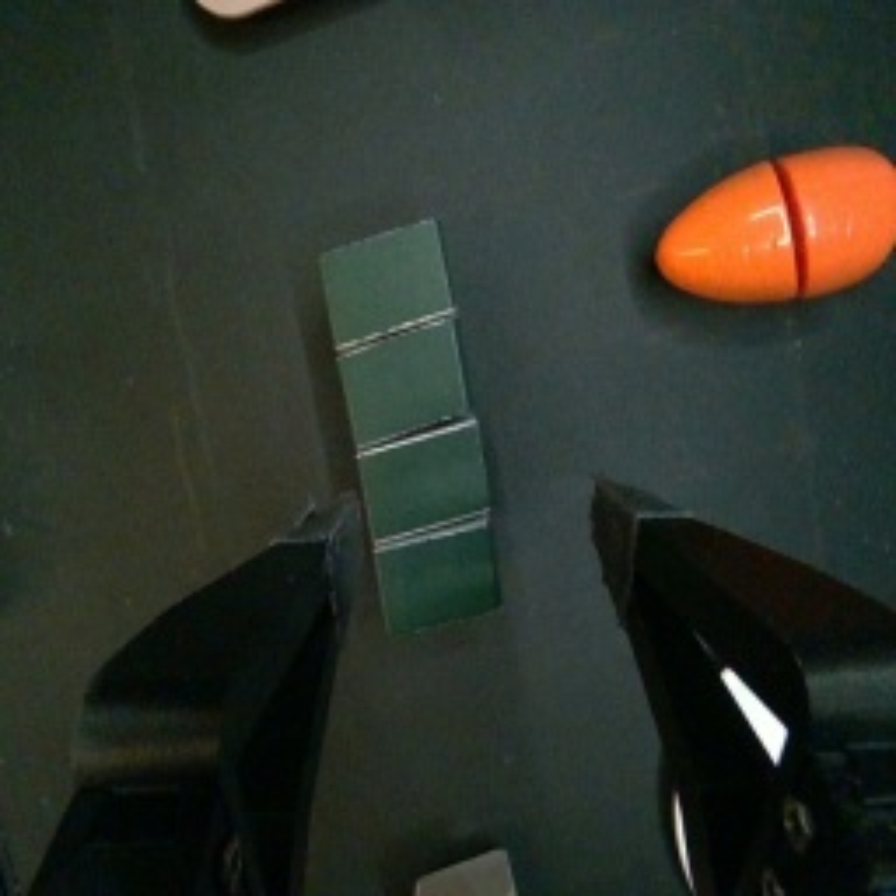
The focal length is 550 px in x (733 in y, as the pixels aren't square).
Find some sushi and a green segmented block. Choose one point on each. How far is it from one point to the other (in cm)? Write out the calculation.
Sushi: pixel (785, 225), depth ≈ 17.6 cm
Green segmented block: pixel (404, 428), depth ≈ 16.5 cm
Difference across the image ≈ 13.2 cm
Depth difference = 17.6 − 16.5 = 1.1 cm
Distance = √(difference across the image² + depth difference²) = √(13.2² + 1.1²) = 13.2 cm
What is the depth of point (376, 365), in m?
0.164
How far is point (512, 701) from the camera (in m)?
0.203
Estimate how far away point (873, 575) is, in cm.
20.9
